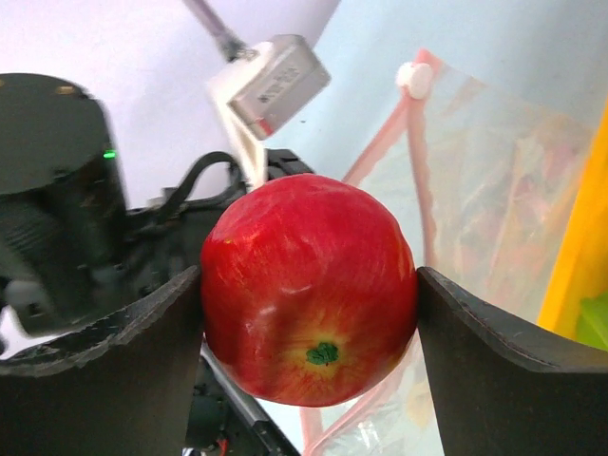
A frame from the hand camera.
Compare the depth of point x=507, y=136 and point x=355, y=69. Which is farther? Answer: point x=355, y=69
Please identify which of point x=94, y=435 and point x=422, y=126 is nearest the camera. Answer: point x=94, y=435
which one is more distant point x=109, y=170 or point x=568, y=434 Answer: point x=109, y=170
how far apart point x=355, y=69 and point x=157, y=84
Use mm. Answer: 314 mm
